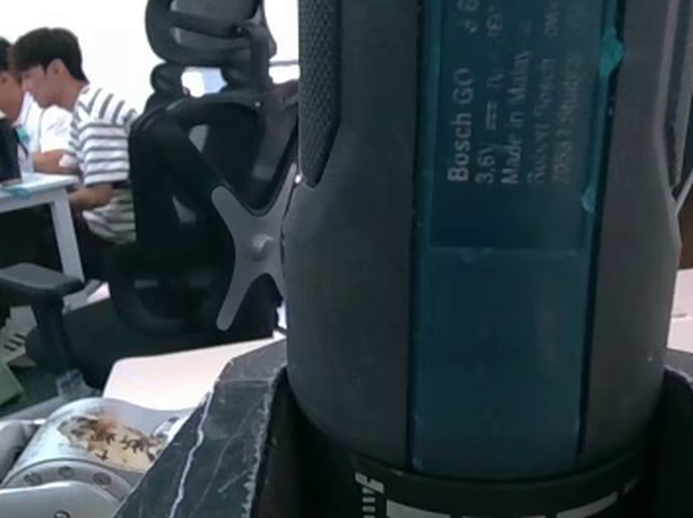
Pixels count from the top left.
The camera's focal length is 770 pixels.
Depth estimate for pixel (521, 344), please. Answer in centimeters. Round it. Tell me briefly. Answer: The camera is separated from pixel (521, 344) by 6 cm.
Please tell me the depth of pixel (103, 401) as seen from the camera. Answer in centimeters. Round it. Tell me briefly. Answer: In camera coordinates, pixel (103, 401) has a depth of 32 cm.
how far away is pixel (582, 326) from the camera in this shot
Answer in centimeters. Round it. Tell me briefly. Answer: Pixel (582, 326) appears at a camera distance of 6 cm.
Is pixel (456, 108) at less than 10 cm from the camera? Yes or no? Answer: yes
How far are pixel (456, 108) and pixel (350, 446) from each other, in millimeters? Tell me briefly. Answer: In the real scene, pixel (456, 108) and pixel (350, 446) are separated by 32 mm, point to point.
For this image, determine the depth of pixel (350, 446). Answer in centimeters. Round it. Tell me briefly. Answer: Pixel (350, 446) sits 7 cm from the camera.
